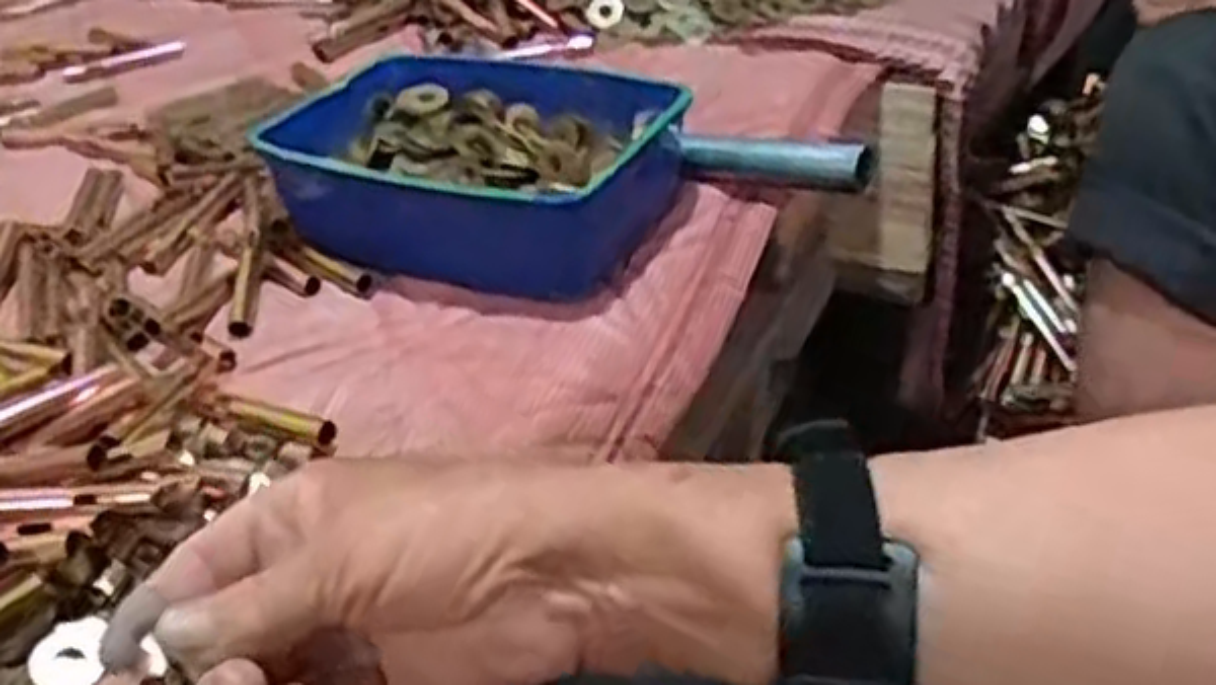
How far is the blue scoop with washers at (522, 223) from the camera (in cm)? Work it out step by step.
Endpoints: (286, 110), (854, 191)
True size ≈ 29.7 cm
Size in pixels = √((854 − 286)² + (191 − 110)²) = 574 px
Focal length ≈ 1280 px
Depth = focal length × true size ÷ size in pixels = 1280 × 29.7 ÷ 574 = 66.2 cm
